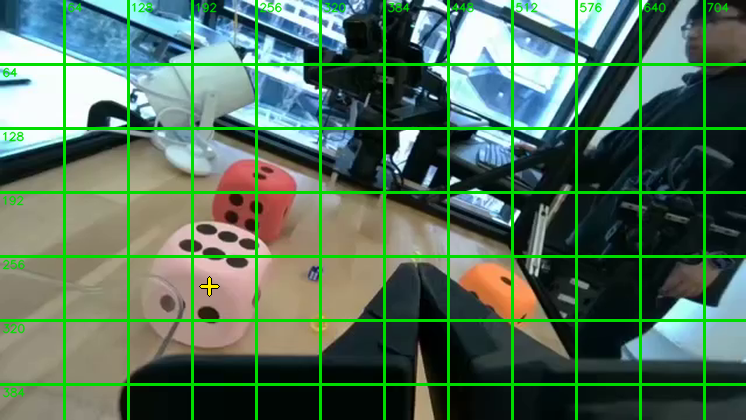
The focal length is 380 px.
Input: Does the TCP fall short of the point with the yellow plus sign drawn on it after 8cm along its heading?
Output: Yep.
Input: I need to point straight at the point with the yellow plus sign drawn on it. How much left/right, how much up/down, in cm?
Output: left by 14.1, down by 9.6
